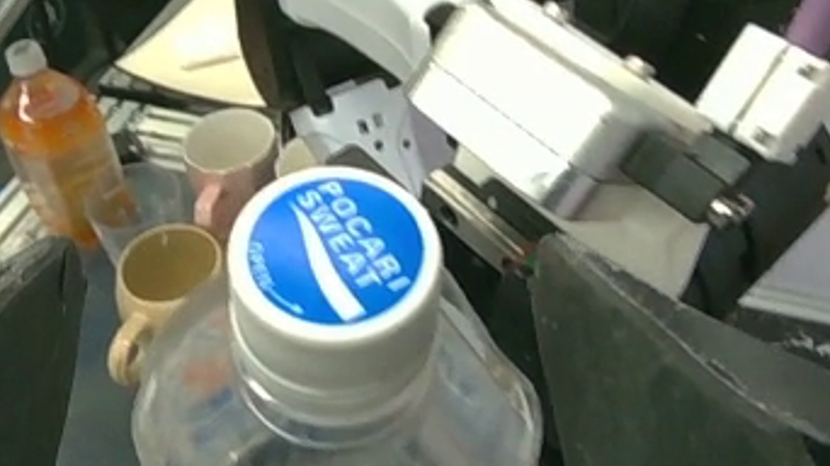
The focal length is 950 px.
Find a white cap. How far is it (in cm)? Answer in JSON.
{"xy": [336, 248], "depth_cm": 12.9}
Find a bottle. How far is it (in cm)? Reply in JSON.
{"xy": [336, 428], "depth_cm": 13.6}
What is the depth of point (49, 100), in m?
0.833
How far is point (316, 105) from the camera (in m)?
0.549
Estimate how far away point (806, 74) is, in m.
0.157
